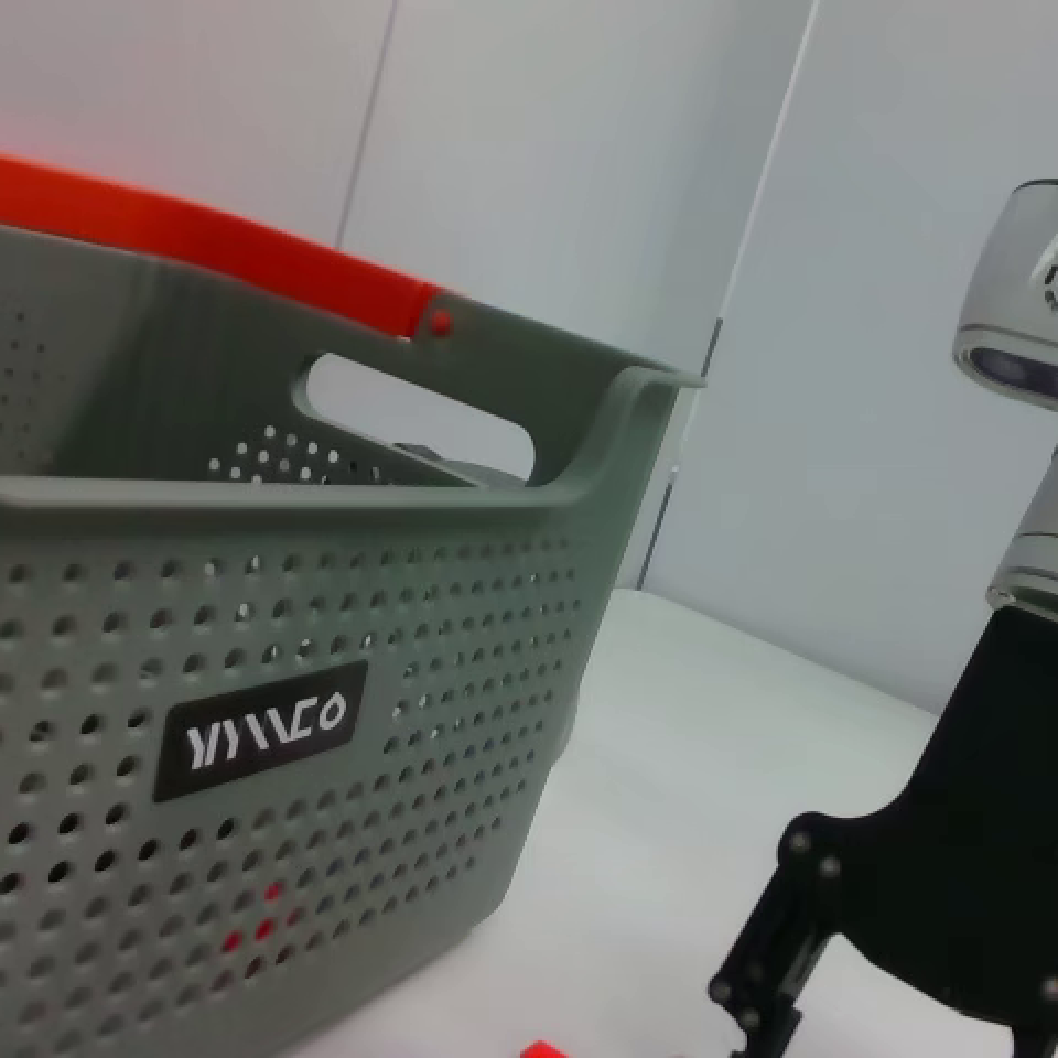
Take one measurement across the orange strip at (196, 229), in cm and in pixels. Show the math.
True size: about 2.2 cm
Opposite edges: (187, 264), (202, 208)
Size in the image = sqrt((202 - 187)^2 + (264 - 208)^2) = 58 px
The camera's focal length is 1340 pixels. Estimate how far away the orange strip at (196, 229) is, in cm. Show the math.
Distance from the camera = focal length * true size / size in the image = 1340 * 2.2 / 58 = 50.8 cm
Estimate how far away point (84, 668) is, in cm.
24.7
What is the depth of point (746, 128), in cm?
91.8
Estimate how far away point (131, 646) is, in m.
0.25
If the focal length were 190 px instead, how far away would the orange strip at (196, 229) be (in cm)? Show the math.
Distance from the camera = focal length * true size / size in the image = 190 * 2.2 / 58 = 7.2 cm
